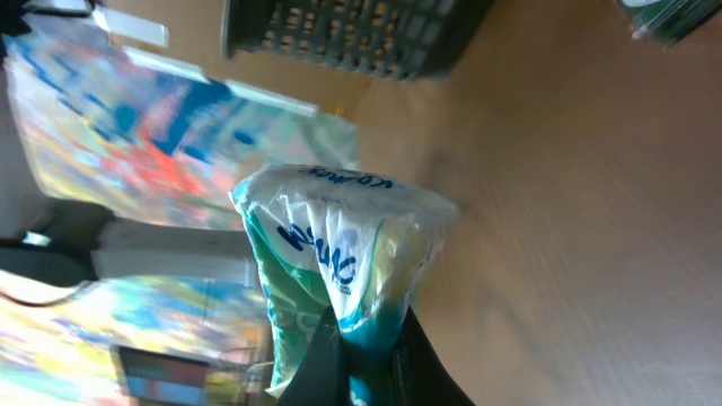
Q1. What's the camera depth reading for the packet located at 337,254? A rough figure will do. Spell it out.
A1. eight centimetres

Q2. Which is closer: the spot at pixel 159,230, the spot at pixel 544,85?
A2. the spot at pixel 544,85

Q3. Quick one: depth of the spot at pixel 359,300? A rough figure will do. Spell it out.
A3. eight centimetres

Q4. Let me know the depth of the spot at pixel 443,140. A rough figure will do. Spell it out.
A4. forty-five centimetres

